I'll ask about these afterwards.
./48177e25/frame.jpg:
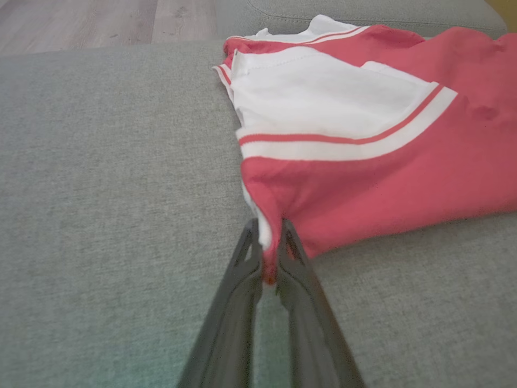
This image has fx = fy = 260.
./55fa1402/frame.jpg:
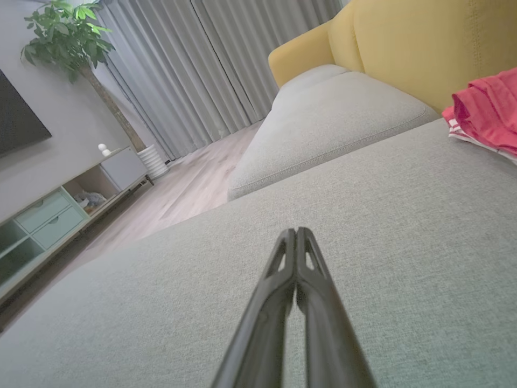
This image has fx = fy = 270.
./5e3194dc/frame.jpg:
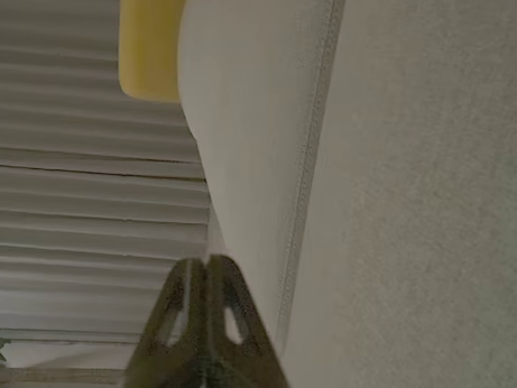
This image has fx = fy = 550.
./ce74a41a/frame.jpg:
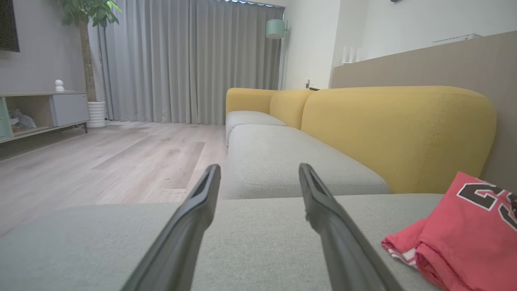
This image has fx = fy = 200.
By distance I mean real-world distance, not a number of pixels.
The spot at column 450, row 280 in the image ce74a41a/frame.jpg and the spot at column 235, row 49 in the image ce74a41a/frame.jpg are 3694 millimeters apart.
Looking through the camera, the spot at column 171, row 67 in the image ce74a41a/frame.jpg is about 3239 millimeters away.
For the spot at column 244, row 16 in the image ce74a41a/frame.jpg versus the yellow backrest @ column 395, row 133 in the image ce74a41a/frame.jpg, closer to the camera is the yellow backrest @ column 395, row 133 in the image ce74a41a/frame.jpg.
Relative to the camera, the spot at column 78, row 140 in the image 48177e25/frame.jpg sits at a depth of 161 millimeters.
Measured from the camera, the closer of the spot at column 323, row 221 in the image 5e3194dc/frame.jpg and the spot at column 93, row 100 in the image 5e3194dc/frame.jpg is the spot at column 323, row 221 in the image 5e3194dc/frame.jpg.
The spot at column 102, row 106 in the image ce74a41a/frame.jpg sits 2642 millimeters from the camera.
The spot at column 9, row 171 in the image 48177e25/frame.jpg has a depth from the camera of 146 millimeters.
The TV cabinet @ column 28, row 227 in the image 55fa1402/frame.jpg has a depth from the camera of 1904 millimeters.
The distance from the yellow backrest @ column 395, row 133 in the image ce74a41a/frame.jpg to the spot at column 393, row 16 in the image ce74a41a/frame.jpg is 1285 millimeters.
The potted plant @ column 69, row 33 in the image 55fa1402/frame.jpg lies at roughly 2794 millimeters from the camera.
